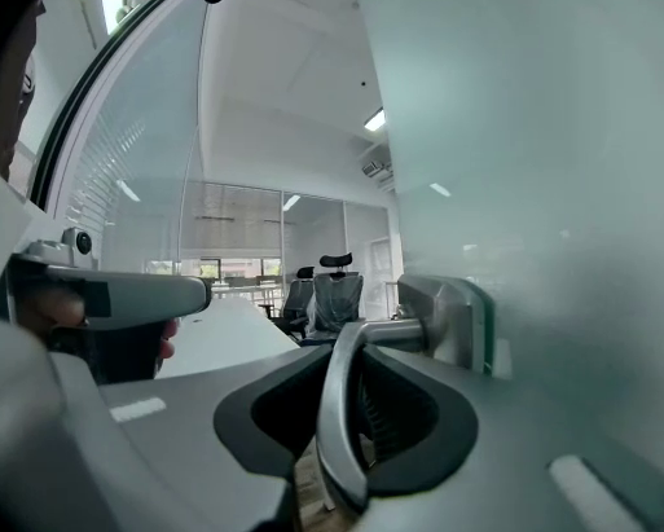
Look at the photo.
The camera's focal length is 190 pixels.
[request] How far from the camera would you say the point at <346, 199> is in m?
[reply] Somewhere near 3.76 m.
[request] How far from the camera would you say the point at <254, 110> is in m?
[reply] Somewhere near 2.68 m.
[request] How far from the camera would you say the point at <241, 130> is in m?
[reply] Somewhere near 2.71 m.
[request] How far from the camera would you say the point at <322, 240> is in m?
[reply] Somewhere near 3.54 m.
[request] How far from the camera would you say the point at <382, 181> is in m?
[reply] Somewhere near 4.22 m.
